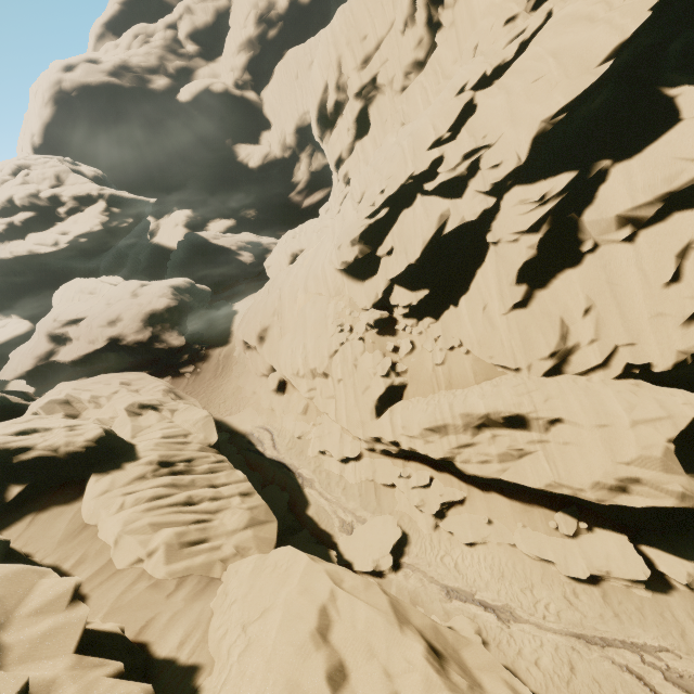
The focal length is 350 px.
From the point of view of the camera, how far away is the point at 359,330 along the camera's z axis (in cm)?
1956

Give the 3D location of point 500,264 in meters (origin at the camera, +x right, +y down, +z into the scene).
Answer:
(6.60, -3.57, 14.93)

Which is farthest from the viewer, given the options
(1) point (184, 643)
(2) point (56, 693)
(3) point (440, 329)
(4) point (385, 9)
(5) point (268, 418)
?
(4) point (385, 9)

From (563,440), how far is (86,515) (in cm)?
1641

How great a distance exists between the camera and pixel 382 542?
14.2 meters

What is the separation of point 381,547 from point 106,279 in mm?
41840

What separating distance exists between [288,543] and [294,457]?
17.9ft

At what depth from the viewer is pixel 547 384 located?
43.8 ft

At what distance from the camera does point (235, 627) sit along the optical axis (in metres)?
7.71

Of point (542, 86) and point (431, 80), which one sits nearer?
point (542, 86)

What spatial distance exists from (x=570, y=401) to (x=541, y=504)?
4.24m

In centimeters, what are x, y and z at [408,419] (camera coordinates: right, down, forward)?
(271, 319, 1536)

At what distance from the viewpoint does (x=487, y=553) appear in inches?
519

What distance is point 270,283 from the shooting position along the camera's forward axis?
31.0 m

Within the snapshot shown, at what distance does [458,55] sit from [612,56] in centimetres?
1542

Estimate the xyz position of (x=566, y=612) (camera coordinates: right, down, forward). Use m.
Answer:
(7.04, 8.50, 11.12)

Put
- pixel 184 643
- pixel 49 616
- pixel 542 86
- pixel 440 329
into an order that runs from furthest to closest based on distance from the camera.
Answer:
pixel 440 329, pixel 542 86, pixel 184 643, pixel 49 616

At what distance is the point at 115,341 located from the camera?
29453 mm

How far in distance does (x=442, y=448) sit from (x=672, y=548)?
8.17 meters

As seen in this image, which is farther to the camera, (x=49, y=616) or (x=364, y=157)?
(x=364, y=157)

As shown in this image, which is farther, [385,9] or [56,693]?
[385,9]

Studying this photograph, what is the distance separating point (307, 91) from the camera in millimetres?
72000

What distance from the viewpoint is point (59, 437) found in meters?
13.0
